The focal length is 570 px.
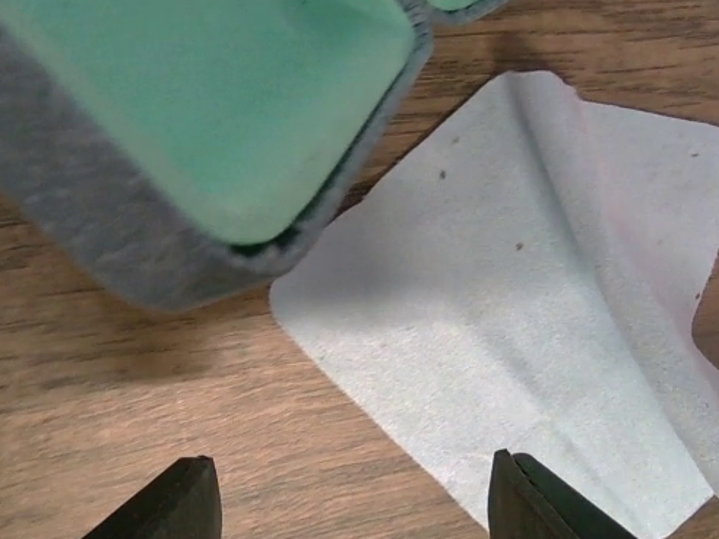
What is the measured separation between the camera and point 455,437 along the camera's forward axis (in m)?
0.133

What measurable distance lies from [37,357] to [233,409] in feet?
0.126

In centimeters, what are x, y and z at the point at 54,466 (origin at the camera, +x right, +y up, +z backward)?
(-6.1, -3.9, -11.2)

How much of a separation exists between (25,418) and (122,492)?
25 mm

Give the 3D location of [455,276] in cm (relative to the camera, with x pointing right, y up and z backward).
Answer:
(2.0, -0.2, -12.1)

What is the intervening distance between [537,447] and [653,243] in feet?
0.184

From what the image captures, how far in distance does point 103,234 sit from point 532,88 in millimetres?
93

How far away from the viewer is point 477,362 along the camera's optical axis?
0.422 ft

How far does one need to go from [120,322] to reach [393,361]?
0.056m

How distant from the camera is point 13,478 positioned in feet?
0.361

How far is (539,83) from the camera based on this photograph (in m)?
0.113

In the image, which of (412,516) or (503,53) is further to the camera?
(412,516)

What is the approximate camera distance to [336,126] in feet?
0.211

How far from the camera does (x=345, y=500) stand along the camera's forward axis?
13.1 centimetres

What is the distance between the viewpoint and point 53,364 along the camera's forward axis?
0.106 metres

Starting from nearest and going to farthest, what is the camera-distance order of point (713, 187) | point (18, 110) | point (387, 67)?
1. point (18, 110)
2. point (387, 67)
3. point (713, 187)

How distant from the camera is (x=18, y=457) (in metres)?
0.109

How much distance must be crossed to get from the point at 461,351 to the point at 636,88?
0.066 metres

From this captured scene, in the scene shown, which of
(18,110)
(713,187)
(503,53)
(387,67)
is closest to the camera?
(18,110)

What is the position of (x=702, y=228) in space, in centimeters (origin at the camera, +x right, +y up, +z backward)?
(8.0, 1.0, -13.3)

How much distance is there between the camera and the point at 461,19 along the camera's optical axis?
0.302 feet

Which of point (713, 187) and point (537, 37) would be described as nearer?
point (537, 37)

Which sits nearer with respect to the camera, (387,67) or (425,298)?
(387,67)
